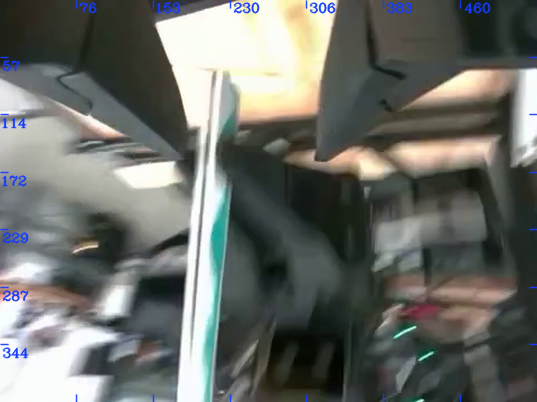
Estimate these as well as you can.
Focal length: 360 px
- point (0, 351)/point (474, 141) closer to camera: point (474, 141)
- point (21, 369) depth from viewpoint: 324.7 centimeters
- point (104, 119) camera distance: 7.6 centimeters
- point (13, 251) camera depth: 304.6 centimeters
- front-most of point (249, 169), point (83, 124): point (249, 169)
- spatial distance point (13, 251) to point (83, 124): 297.5 centimeters
